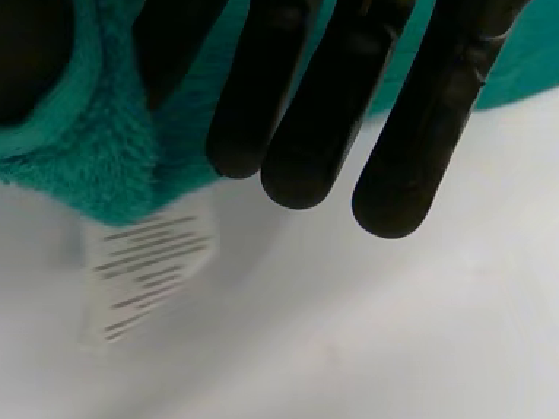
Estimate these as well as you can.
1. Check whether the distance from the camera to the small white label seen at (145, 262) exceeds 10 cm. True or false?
true
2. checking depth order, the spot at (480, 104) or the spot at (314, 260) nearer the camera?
the spot at (314, 260)
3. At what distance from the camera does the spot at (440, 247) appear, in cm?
22.8 cm
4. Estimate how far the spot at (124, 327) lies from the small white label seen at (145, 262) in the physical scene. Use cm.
2.1 cm
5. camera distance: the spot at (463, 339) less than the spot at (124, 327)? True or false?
false
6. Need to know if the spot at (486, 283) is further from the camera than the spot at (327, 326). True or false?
true
